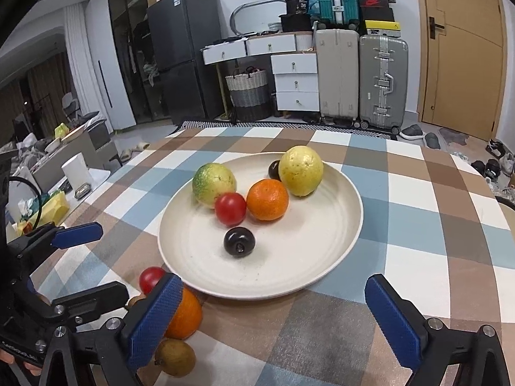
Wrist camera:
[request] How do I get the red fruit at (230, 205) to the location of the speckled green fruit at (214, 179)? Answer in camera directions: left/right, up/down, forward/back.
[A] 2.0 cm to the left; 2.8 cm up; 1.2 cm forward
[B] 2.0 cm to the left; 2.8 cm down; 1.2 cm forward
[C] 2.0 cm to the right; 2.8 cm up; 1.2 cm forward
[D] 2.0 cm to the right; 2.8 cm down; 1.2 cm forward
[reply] A
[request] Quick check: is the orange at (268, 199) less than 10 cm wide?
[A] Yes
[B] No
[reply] A
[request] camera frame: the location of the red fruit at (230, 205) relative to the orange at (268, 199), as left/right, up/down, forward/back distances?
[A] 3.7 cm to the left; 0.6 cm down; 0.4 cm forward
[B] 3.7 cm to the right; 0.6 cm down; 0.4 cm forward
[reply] A
